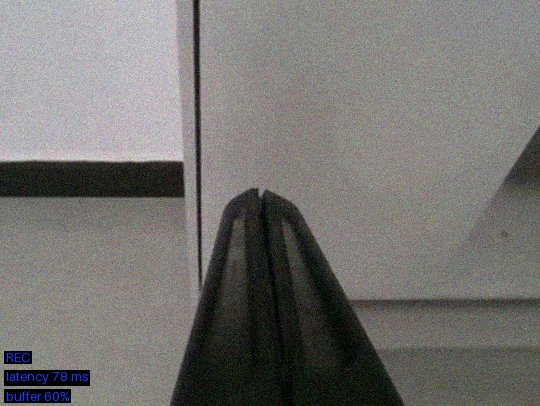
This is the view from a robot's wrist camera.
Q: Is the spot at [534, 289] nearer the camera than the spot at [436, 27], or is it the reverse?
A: the spot at [436, 27]
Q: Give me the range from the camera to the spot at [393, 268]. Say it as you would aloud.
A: five hundred forty-three millimetres
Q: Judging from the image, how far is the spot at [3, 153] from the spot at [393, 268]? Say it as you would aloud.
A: five hundred sixty-eight millimetres
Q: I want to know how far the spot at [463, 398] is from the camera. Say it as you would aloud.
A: six hundred eighty-seven millimetres
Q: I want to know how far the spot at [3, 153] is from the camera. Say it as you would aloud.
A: seven hundred twenty-two millimetres
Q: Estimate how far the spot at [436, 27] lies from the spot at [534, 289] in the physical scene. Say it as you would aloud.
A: four hundred five millimetres
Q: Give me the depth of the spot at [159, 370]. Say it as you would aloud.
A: six hundred forty-seven millimetres
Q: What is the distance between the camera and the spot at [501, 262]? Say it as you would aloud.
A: six hundred thirty-seven millimetres
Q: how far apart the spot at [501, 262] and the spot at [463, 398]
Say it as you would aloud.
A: one hundred ninety-four millimetres
